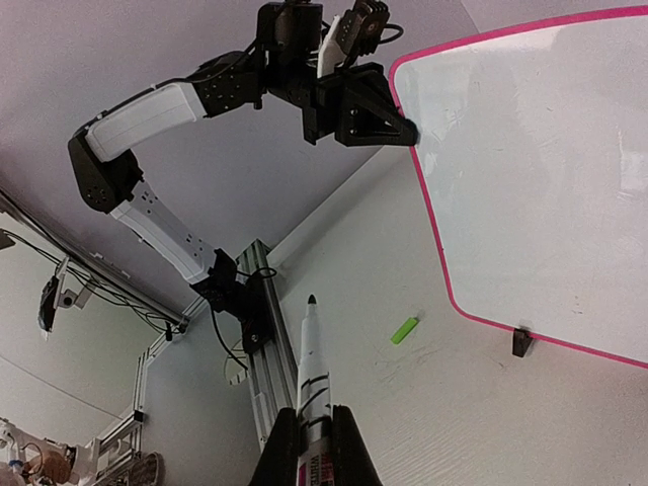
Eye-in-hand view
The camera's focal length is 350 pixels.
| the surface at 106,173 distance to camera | 0.423 metres |
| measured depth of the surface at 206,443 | 0.551 metres |
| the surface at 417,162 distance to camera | 0.313 metres |
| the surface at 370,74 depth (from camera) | 0.310 metres |
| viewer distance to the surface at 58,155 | 0.590 metres |
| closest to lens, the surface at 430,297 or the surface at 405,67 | the surface at 405,67 |
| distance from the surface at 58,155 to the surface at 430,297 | 0.767 metres |
